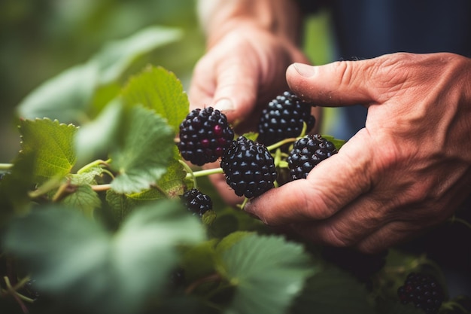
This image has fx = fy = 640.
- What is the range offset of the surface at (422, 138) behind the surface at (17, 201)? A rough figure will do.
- 68 millimeters
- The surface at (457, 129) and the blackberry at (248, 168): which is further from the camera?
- The surface at (457, 129)
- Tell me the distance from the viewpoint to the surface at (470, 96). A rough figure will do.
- 266 millimeters
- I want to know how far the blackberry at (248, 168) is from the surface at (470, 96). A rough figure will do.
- 103 millimeters
